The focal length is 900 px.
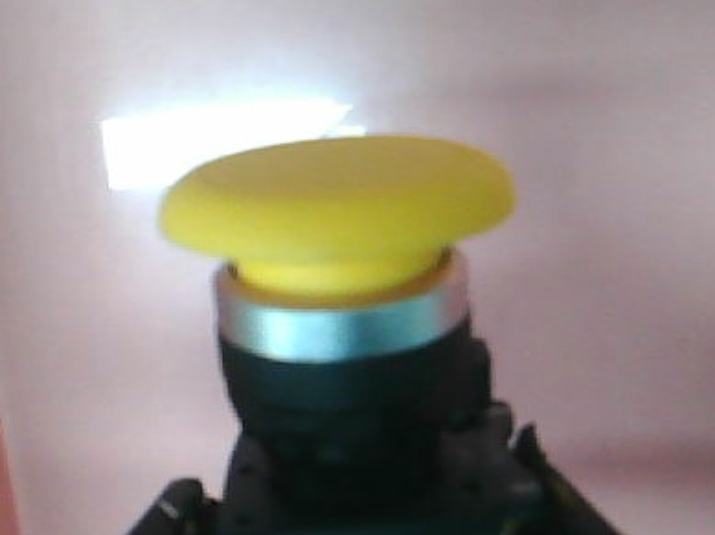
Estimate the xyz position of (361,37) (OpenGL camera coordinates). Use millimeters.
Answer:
(1, 48, -191)

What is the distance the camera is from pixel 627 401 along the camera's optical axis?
0.678 ft

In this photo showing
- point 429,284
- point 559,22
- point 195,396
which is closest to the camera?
point 429,284

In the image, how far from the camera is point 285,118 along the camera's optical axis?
0.197 meters

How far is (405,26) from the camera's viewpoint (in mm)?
190

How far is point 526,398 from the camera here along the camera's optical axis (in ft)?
0.681

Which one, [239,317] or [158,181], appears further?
[158,181]

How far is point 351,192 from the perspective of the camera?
9.1 centimetres

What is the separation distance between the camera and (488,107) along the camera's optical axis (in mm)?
193

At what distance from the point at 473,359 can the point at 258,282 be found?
1.11 inches

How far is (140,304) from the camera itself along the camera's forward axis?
20.8 centimetres

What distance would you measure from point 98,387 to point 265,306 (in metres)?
0.133

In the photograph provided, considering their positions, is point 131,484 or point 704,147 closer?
point 704,147

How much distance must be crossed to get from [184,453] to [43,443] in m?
0.034

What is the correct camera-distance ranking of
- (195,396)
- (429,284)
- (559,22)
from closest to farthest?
1. (429,284)
2. (559,22)
3. (195,396)

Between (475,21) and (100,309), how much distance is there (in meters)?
0.105

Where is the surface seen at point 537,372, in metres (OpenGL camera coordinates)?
(0.041, -0.024, -0.206)

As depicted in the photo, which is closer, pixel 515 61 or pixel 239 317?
pixel 239 317

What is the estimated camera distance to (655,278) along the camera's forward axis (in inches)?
7.87

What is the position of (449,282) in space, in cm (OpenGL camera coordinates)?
(1.0, -0.2, -9.4)

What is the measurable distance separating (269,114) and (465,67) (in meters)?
0.043

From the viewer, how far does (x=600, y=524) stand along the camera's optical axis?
95mm

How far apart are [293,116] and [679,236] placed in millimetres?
87
